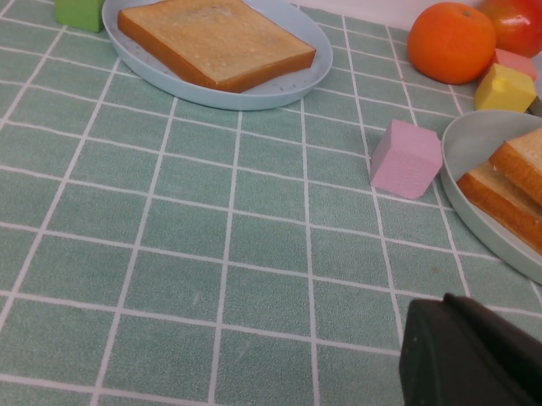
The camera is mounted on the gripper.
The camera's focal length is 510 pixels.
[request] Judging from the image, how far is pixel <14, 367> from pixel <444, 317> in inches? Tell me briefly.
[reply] Around 6.9 inches, point to point.
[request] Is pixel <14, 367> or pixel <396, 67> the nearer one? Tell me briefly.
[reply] Pixel <14, 367>, by the look of it.
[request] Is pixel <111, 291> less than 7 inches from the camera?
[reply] No
